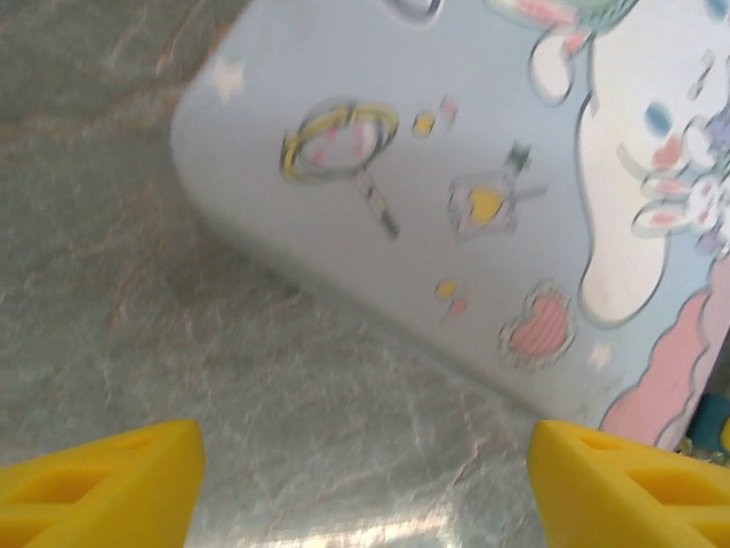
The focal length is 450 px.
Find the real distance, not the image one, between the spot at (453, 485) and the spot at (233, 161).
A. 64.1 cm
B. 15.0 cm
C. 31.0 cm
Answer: B. 15.0 cm
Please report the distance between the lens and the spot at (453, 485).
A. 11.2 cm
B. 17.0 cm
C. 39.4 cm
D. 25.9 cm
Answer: B. 17.0 cm
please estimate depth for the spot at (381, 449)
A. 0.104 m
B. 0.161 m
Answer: B. 0.161 m
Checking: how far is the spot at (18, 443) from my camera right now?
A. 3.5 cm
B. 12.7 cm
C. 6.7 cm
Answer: B. 12.7 cm
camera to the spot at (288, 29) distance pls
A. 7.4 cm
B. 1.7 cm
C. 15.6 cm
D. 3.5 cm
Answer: A. 7.4 cm
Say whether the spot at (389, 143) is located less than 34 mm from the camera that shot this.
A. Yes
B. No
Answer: B. No
